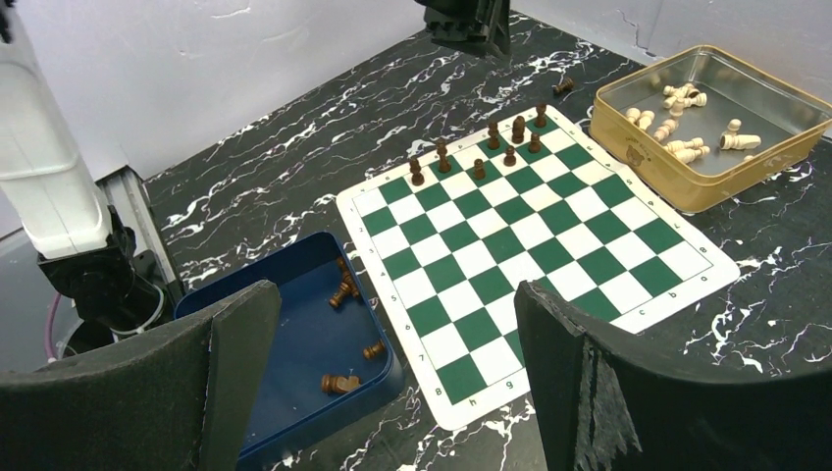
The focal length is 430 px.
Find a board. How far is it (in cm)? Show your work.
Pixel: (561, 223)
Edges: (389, 316), (647, 187)
Apparent size = sqrt((647 - 389)^2 + (316 - 187)^2) = 288 px
True size ≈ 33.2 cm
Depth = focal length * true size / apparent size = 430 * 33.2 / 288 = 49.6 cm
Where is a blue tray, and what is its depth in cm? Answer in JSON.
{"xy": [325, 334], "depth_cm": 45.1}
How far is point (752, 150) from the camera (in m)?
0.494
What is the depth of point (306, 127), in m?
0.677
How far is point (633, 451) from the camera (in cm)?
7.1
